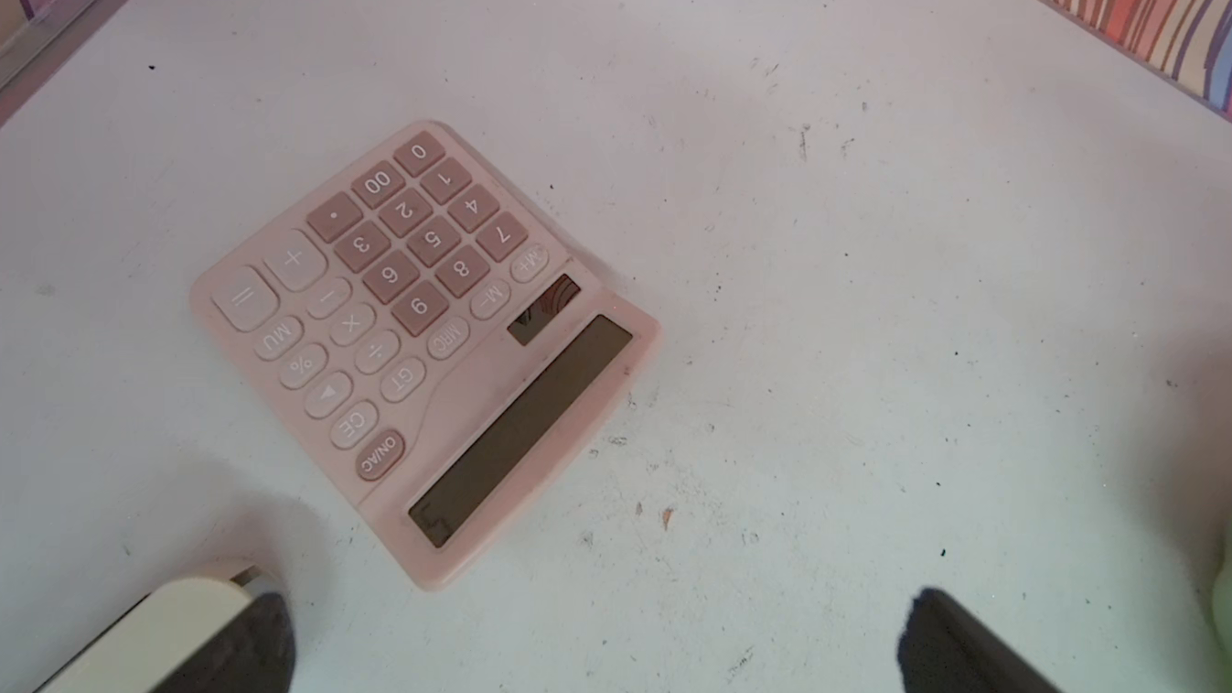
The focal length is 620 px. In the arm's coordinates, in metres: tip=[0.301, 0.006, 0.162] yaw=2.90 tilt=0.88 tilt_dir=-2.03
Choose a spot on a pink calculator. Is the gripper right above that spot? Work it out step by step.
Pink calculator: at (423, 342)
Going straight down, the gripper lands at: (482, 585)
Gap right in the image ≈ -0.029 m
Gap up in the image ≈ 0.079 m
Image right, in the arm's axes = (cos(yaw), sin(yaw)) = (cos(2.90), sin(2.90)) = (-0.971, 0.239)
Image up, in the arm's axes = (-sin(yaw), cos(yaw)) = (-0.239, -0.971)
Move = gap right × image right + gap up × image up = -0.029 × (-0.971, 0.239) + 0.079 × (-0.239, -0.971) = (0.009, -0.084) m
New position = tip + move = (0.301, 0.006) + (0.009, -0.084) = (0.310, -0.078) m
Distance to move = √(0.009² + (-0.084)²) = 0.084 m
Lined up (within 0.02 m)? 0.084 ≥ 0.02, so no
